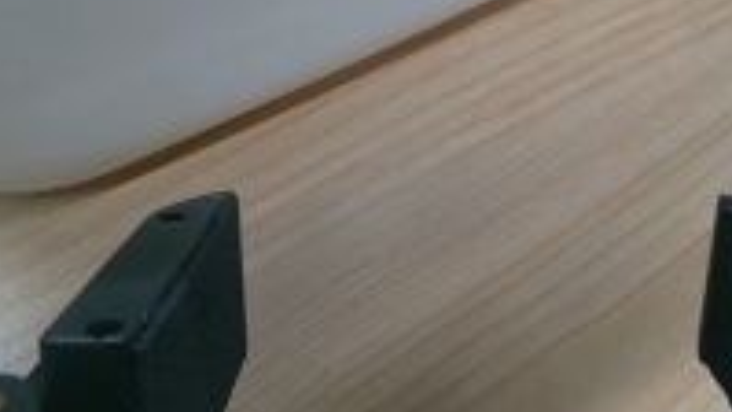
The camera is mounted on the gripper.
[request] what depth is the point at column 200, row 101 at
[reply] 139 millimetres.
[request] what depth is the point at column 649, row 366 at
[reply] 142 millimetres.
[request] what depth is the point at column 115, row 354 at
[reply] 69 millimetres.
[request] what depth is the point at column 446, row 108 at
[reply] 165 millimetres.
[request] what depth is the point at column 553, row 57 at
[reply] 172 millimetres.
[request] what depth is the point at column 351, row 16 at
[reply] 142 millimetres.
